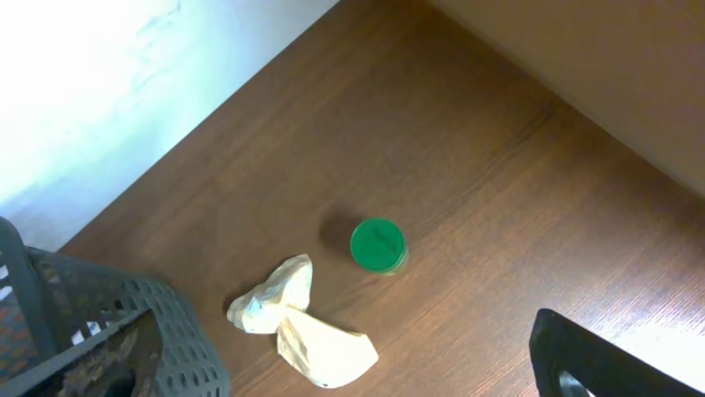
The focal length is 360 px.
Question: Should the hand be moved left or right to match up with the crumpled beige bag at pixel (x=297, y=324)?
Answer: Left, as far as I can tell.

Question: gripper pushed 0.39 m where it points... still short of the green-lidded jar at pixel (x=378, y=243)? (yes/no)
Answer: No.

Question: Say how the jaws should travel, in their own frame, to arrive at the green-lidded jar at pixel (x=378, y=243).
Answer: The TCP reaches the green-lidded jar at pixel (x=378, y=243) after a tool-frame translation of 0.033 m to the right, 0.161 m down and 0.302 m forward.

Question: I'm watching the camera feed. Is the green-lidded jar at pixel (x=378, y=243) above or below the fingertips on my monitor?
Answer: The green-lidded jar at pixel (x=378, y=243) appears above the fingertips in the shot.

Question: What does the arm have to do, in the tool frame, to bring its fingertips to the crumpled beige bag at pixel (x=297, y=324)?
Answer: It's 0.066 m to the left, 0.261 m down and 0.270 m forward.

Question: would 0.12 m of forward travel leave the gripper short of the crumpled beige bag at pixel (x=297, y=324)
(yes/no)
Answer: Yes.

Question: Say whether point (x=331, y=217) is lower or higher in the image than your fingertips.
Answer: Point (x=331, y=217) is higher in the image.

